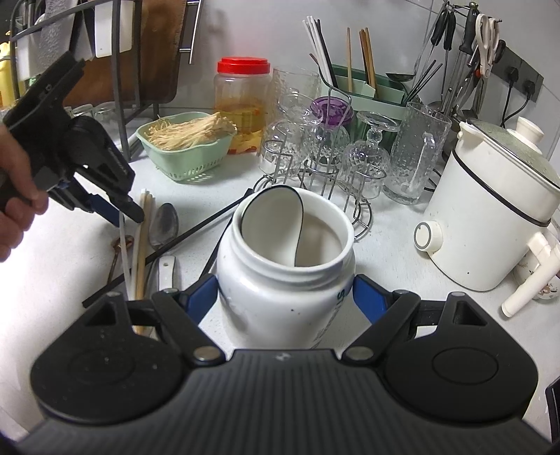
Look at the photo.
the spot at 275,329 vs the spot at 444,273 nearer:
The spot at 275,329
depth gap the spot at 387,275 vs the spot at 280,302:
17 cm
the white jar located at 285,277 depth from viewpoint:
11 cm
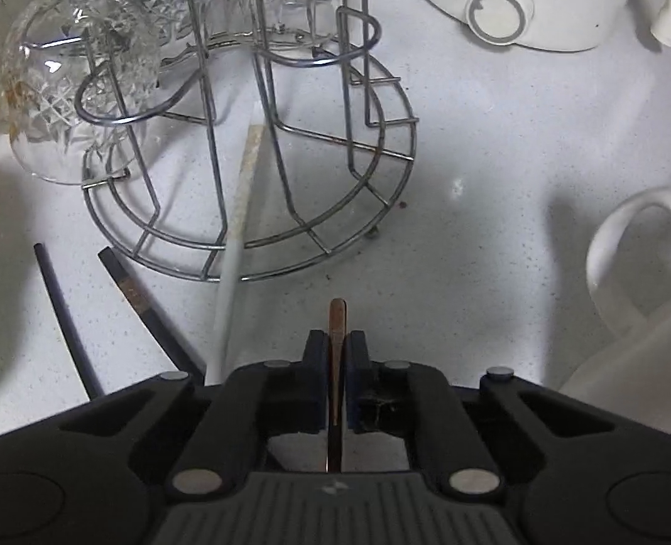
the spot at 116,264 vs the spot at 367,458 nearer:
The spot at 367,458
the spot at 479,321 depth from viewpoint:
19 cm
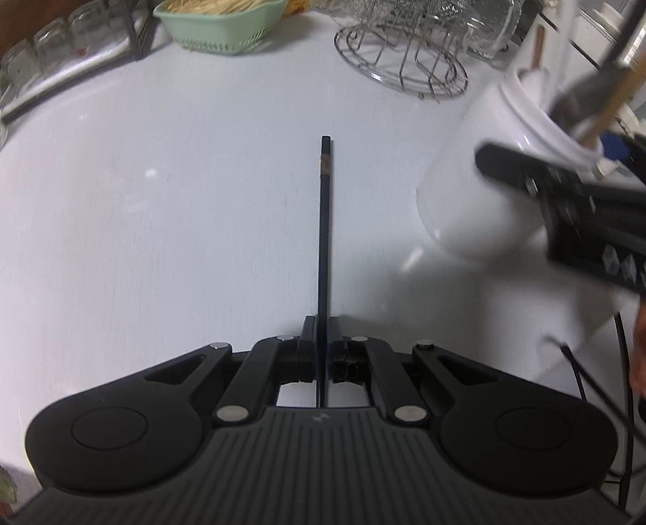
the spot at 121,445 vs the thin black chopstick located at 324,225 nearer:
The spot at 121,445
the spot at 113,286 depth from viewpoint:
17 cm
